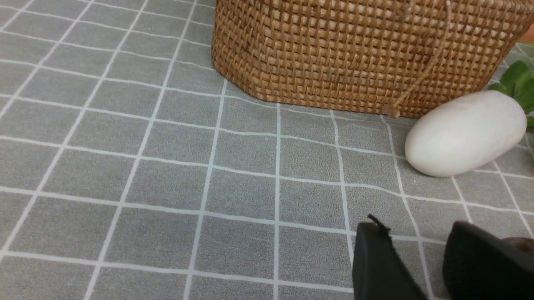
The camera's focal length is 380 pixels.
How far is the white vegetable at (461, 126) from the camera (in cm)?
29.4
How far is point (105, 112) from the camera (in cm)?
28.0
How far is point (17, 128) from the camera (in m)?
0.25
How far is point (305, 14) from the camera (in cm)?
27.4
